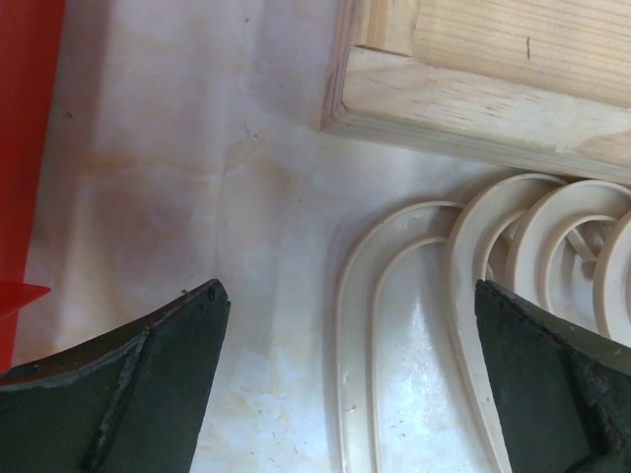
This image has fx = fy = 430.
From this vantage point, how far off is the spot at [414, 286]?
16.7 cm

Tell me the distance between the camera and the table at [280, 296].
16.2 cm

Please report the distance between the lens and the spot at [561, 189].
15.5 cm

